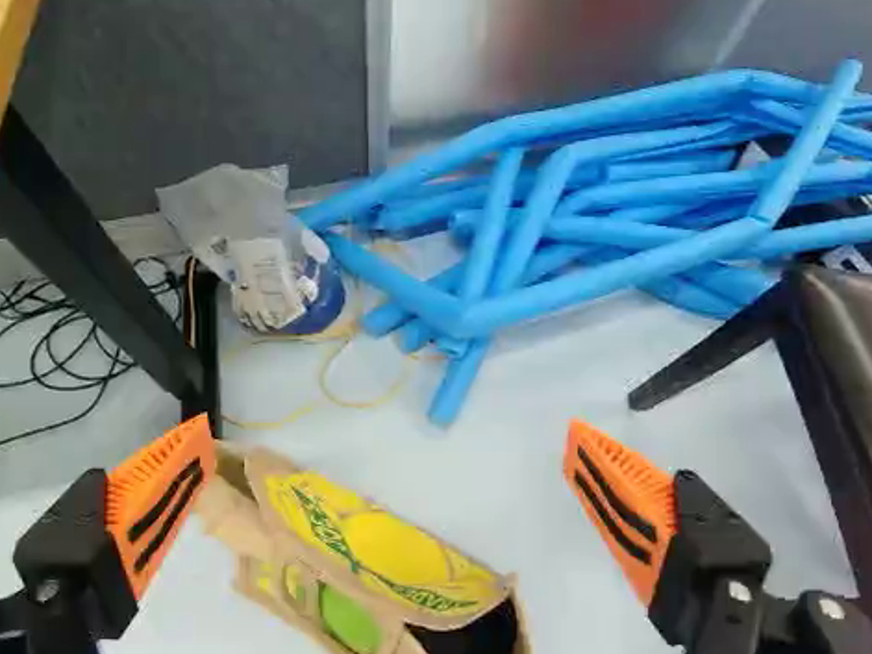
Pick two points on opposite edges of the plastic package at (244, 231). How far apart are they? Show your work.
True size ≈ 35.7 cm
Opposite edges: (212, 168), (298, 334)
Apparent size = √((298 - 212)² + (334 - 168)²) = 187 px
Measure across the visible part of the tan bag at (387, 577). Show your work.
True size ≈ 22.4 cm
Opposite edges: (331, 651), (422, 532)
Apparent size = √((422 - 331)² + (651 - 532)²) = 150 px
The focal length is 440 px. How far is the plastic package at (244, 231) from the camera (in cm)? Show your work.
Distance from the camera = focal length × true size / apparent size = 440 × 35.7 / 187 = 84.0 cm
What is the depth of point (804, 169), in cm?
91.1
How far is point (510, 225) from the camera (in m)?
0.944
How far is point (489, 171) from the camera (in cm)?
107.7
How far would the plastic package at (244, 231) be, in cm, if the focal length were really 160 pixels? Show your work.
Distance from the camera = focal length × true size / apparent size = 160 × 35.7 / 187 = 30.5 cm
